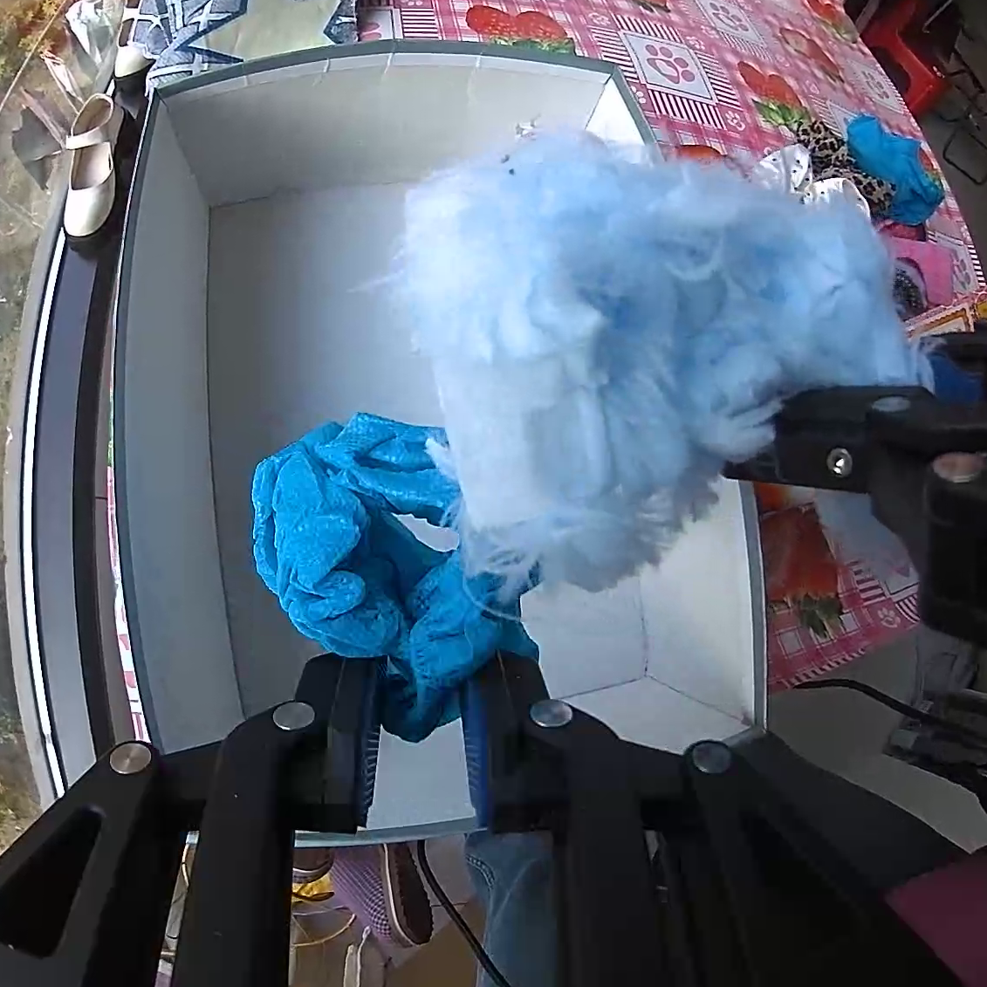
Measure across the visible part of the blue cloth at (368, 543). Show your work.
Actual size ≈ 6.2 cm
Endpoints: (318, 427), (446, 721)
Size in pixels = √((446 - 318)² + (721 - 427)²) = 321 px
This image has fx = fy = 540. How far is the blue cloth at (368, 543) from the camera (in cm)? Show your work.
Distance = focal length · actual size / size in pixels = 540 · 6.2 / 321 = 10.4 cm
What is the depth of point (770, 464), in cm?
7.7
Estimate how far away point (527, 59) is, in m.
0.176
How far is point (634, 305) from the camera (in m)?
0.065
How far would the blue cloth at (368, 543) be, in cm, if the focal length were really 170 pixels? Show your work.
Distance = focal length · actual size / size in pixels = 170 · 6.2 / 321 = 3.3 cm
